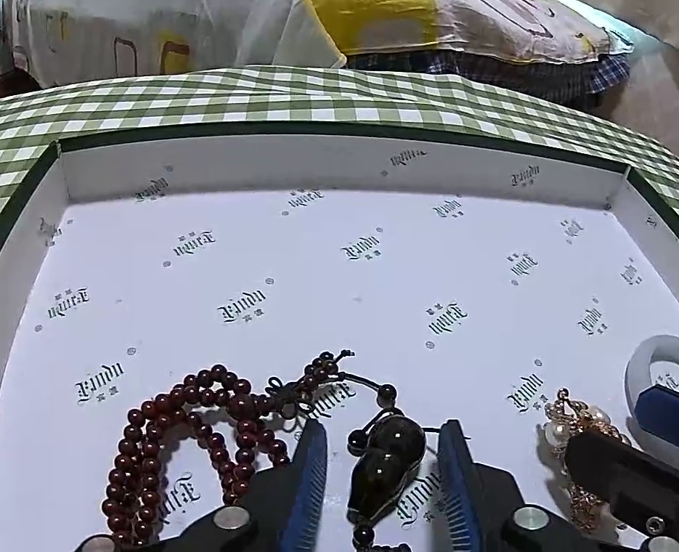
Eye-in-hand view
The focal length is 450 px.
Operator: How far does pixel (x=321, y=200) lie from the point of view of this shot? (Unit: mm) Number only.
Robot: 216
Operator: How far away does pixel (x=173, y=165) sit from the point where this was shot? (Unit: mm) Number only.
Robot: 203
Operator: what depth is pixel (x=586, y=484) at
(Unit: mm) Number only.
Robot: 104
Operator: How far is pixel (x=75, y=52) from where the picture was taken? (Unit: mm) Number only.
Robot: 791
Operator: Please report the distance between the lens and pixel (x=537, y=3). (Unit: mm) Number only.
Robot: 1022
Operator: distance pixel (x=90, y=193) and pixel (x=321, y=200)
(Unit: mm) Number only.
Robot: 119
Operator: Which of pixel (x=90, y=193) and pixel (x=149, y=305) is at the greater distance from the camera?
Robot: pixel (x=90, y=193)
